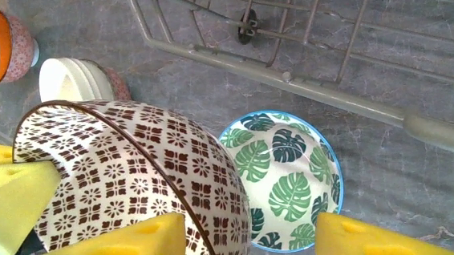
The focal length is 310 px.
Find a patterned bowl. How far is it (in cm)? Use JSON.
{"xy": [286, 162], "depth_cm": 30.9}
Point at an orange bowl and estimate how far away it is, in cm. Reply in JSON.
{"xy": [1, 42], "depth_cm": 43.6}
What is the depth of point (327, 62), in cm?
29.9
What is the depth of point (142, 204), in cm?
17.4
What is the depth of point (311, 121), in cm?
30.7
